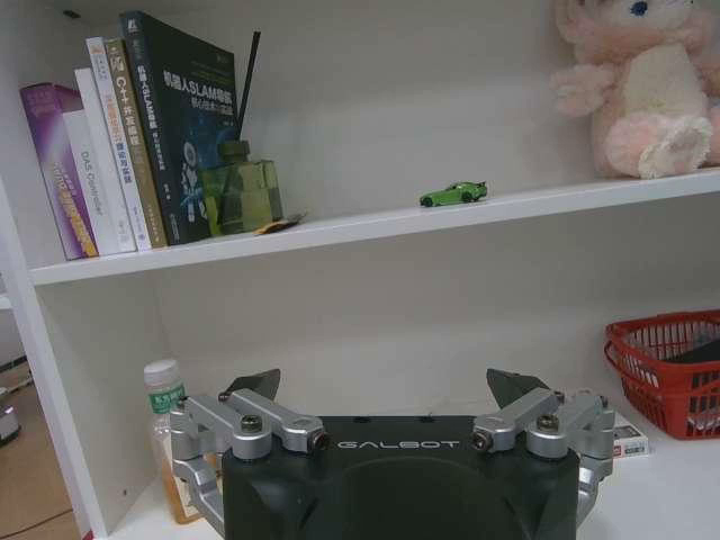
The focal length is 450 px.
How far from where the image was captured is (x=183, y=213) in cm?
52.7

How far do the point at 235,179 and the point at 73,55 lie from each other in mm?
298

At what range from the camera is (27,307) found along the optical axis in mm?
493

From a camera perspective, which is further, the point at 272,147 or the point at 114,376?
the point at 272,147

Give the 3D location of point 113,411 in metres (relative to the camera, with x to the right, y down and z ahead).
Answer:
(-0.337, 0.184, 0.595)

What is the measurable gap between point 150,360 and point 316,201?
365mm

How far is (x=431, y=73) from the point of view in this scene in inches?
25.59

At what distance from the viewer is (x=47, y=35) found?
56.5cm

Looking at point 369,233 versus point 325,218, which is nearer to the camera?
point 369,233

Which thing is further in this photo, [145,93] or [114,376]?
[114,376]

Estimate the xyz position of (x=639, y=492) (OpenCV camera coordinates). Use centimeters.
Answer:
(31.7, 24.7, 50.0)

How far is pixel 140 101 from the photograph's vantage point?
497 millimetres

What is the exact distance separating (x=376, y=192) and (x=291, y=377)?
341 millimetres

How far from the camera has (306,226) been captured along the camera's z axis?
51.3 centimetres

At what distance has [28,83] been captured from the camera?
523 mm

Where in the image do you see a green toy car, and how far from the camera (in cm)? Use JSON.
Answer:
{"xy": [453, 194], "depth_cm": 52.5}

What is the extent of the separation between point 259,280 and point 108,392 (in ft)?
0.868

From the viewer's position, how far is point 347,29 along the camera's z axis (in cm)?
64.3
